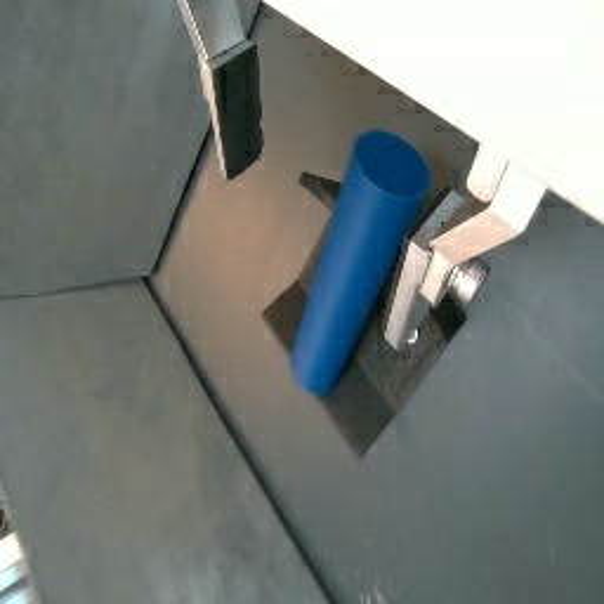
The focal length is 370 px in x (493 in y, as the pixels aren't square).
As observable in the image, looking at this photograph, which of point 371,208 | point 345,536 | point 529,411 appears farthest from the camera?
point 345,536

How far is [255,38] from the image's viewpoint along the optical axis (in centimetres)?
34.0

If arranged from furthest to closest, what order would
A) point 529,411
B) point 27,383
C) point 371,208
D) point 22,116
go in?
1. point 27,383
2. point 22,116
3. point 529,411
4. point 371,208

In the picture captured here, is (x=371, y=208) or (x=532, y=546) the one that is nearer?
(x=371, y=208)

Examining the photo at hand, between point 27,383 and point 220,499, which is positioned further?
point 27,383

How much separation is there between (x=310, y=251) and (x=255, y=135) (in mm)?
170

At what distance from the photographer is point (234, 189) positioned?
36.8 centimetres

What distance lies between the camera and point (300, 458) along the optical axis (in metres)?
0.349

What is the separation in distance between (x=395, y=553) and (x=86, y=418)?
1.069 ft

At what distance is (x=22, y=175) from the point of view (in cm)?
38.4

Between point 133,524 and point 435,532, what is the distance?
27.7 centimetres

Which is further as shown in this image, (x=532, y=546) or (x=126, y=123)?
(x=126, y=123)

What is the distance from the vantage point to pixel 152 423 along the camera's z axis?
0.390 meters

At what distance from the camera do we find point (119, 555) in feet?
1.137

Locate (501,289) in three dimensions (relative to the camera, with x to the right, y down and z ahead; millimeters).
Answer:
(140, -7, 249)

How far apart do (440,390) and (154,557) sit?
0.934 ft

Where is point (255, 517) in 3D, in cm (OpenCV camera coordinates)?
(-3.8, 15.8, 35.7)

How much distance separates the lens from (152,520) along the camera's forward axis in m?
0.357

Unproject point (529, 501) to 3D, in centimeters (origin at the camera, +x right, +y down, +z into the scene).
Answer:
(16.0, 10.2, 24.9)

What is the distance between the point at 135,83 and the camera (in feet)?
1.149

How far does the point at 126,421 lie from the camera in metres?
0.390

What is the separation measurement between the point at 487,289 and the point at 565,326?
0.158 feet

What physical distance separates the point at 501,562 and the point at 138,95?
0.429 metres
